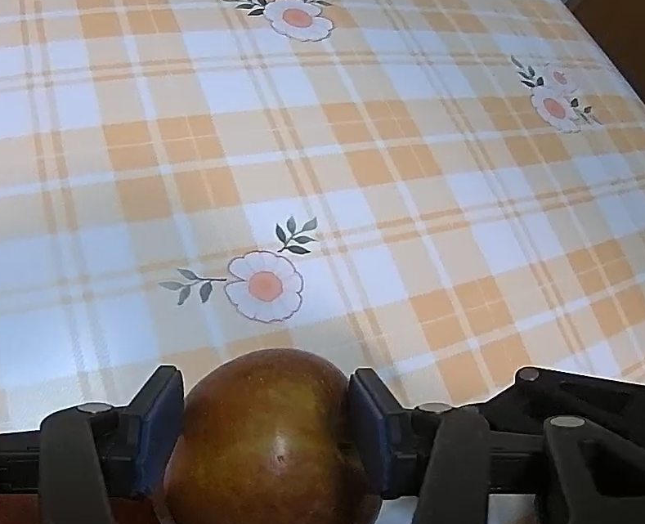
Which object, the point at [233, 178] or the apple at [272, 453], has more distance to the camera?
the point at [233, 178]
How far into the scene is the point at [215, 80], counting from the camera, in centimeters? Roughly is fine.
28cm
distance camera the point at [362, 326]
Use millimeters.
242mm
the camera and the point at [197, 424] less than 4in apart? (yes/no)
no
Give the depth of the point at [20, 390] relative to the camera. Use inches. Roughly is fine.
7in
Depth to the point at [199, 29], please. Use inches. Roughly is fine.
11in
